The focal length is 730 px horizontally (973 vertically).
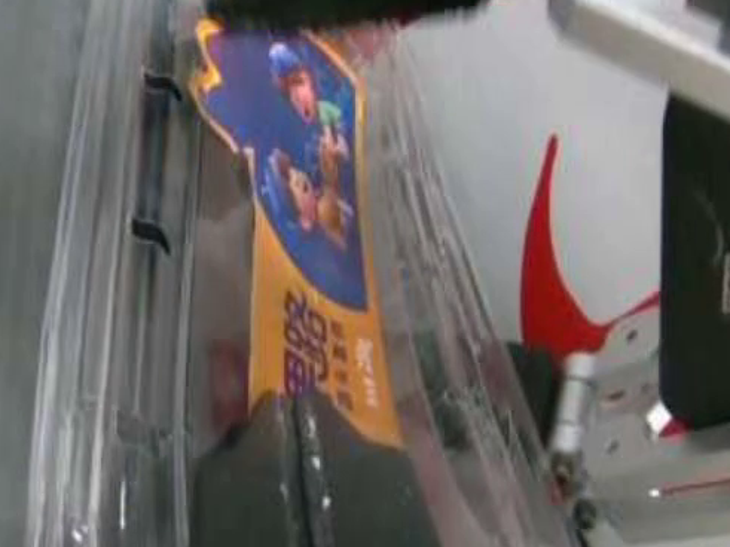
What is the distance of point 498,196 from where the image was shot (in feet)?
0.921

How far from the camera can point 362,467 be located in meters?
0.115

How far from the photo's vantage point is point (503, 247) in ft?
0.907

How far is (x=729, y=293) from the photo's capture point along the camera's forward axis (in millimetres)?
152

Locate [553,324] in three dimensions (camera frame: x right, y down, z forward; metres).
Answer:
(0.062, 0.014, 0.260)

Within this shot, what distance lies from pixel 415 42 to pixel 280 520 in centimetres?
23.8

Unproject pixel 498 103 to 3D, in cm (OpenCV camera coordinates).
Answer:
(4.7, -4.6, 28.7)

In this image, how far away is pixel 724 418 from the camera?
16.3 cm

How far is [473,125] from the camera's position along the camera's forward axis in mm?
293

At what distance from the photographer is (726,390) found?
6.27 inches

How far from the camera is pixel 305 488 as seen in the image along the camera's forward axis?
110 millimetres

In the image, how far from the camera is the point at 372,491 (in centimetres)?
11.0

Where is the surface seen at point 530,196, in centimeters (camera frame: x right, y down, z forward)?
(5.6, -1.9, 27.3)
